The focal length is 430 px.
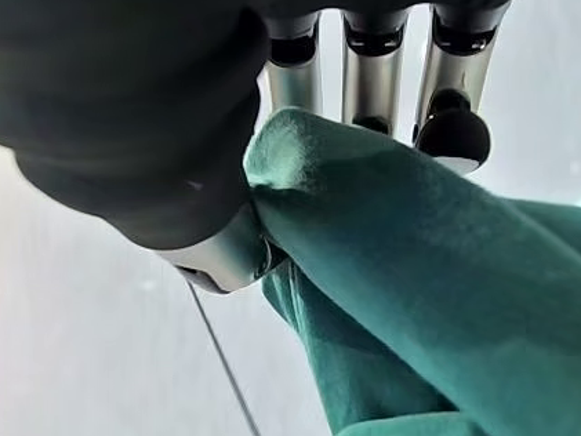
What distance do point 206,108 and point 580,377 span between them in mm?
71

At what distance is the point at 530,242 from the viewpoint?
0.262ft

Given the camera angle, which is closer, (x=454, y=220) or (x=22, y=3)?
(x=22, y=3)

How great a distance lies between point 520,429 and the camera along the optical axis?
0.068 m

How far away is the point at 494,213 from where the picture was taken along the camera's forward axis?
85 millimetres

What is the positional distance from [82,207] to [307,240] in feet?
0.140

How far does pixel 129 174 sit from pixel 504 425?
7.3 centimetres

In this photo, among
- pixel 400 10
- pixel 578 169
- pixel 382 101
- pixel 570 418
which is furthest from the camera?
pixel 578 169

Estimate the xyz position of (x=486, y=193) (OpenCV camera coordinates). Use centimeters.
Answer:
(4.1, -0.5, 9.0)

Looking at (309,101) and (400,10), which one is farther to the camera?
(309,101)

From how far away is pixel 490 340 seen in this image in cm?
7.3

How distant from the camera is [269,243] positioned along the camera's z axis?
0.346ft

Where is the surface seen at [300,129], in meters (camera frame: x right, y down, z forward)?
(0.003, -0.021, 0.108)

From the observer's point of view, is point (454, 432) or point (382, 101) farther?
point (382, 101)

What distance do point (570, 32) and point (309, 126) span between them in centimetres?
52.2

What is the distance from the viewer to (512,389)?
0.228ft

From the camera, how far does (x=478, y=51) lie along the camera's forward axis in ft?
0.371

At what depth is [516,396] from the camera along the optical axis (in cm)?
6.9

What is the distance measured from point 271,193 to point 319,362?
0.040m

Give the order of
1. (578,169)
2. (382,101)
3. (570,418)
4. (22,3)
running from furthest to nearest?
(578,169) → (382,101) → (570,418) → (22,3)

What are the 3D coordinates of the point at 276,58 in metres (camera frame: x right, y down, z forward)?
(-0.003, -0.042, 0.123)

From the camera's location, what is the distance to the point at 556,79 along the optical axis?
19.11 inches
